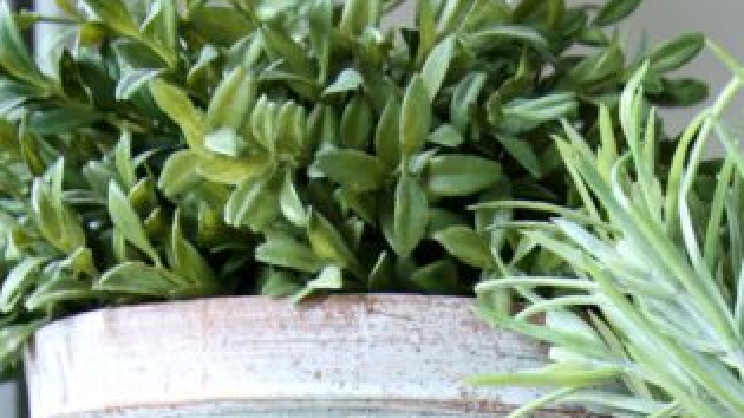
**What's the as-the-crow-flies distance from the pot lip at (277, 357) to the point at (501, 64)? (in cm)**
8 centimetres

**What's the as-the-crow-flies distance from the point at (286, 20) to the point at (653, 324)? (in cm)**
10 centimetres

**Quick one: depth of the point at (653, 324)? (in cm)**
46 centimetres

